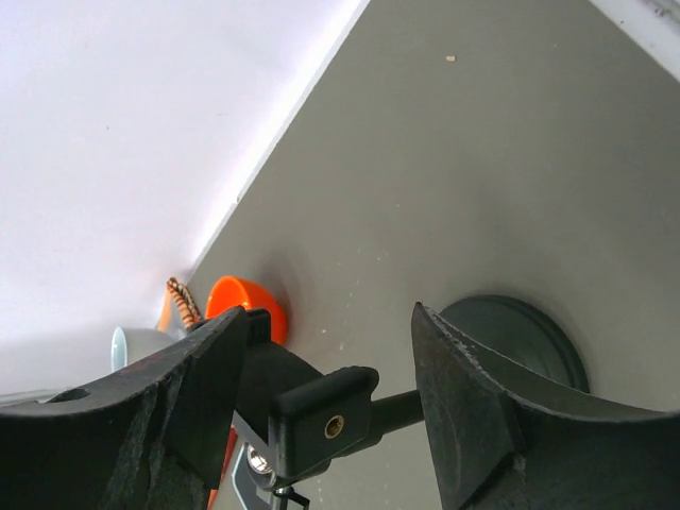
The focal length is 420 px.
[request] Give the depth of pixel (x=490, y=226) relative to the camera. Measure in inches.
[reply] 11.0
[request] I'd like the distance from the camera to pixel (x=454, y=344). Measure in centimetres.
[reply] 10.6
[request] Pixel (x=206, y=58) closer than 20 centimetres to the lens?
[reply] No.
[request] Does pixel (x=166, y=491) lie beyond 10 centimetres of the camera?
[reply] No.
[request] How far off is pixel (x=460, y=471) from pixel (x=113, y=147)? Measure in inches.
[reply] 19.4
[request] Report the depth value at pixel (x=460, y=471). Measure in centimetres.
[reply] 9.3
